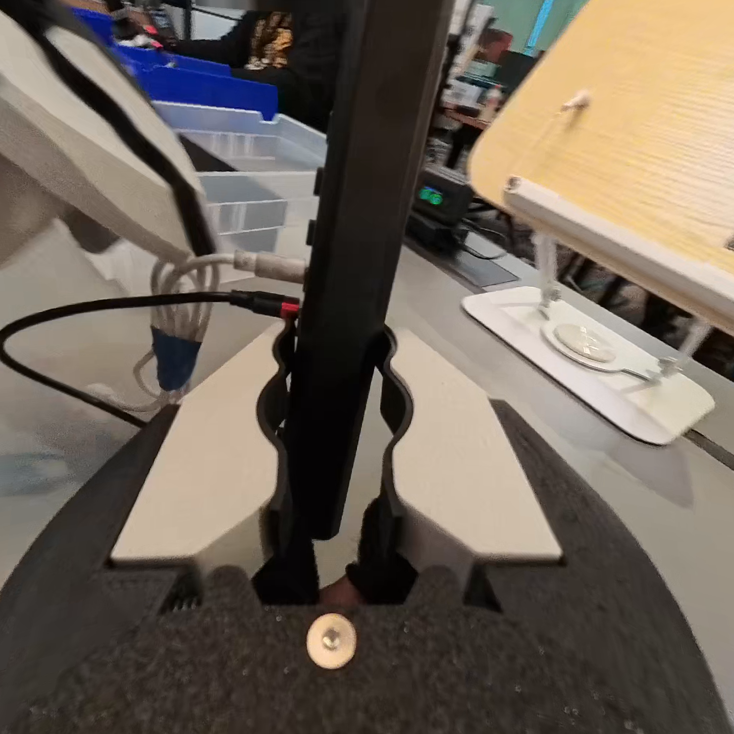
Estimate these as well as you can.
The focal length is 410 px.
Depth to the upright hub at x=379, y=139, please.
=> ~9.8 cm
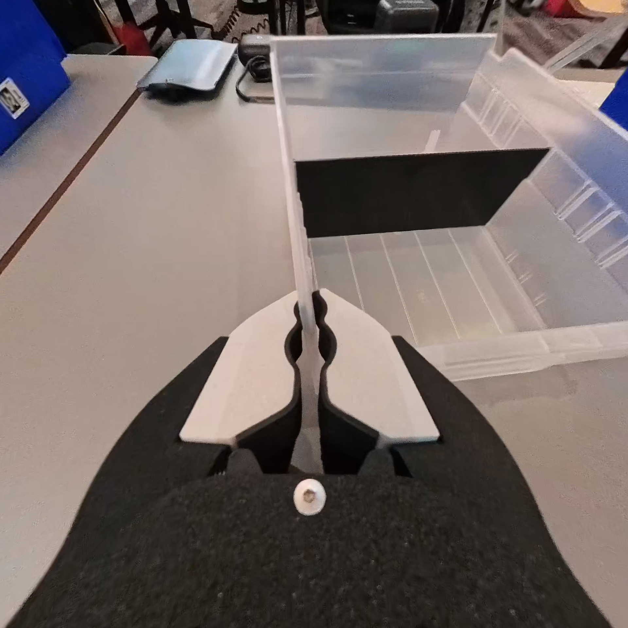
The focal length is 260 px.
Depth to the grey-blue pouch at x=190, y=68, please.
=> ~39.4 cm
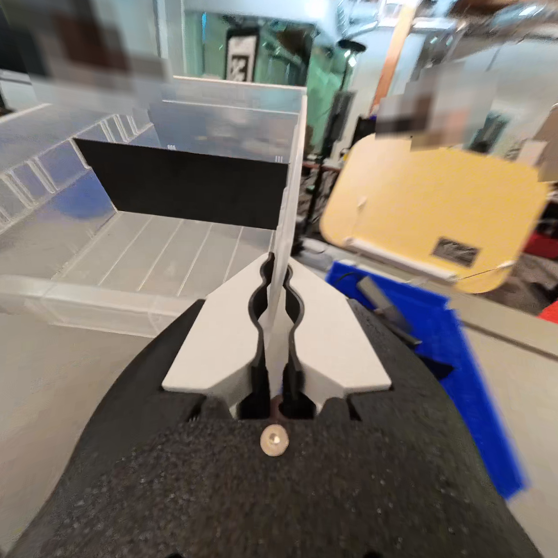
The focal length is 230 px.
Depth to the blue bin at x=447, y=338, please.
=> ~36.0 cm
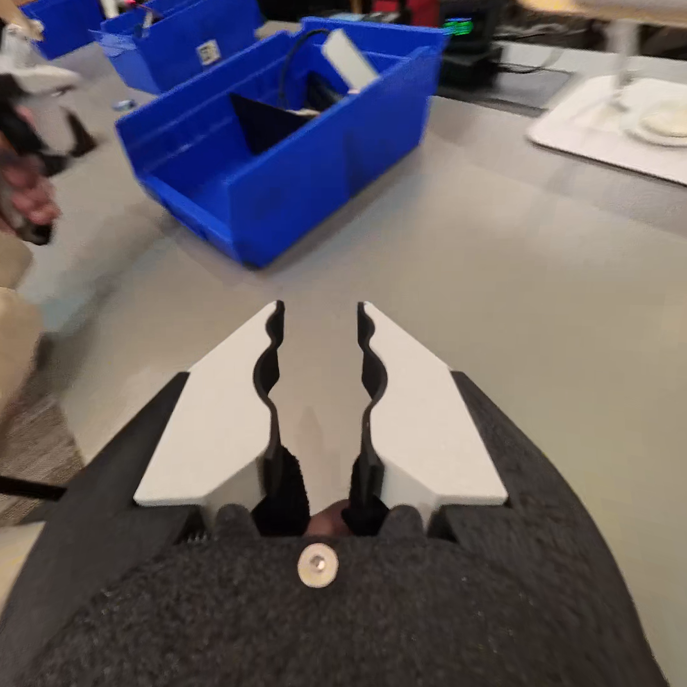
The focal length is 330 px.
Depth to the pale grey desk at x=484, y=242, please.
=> ~31.0 cm
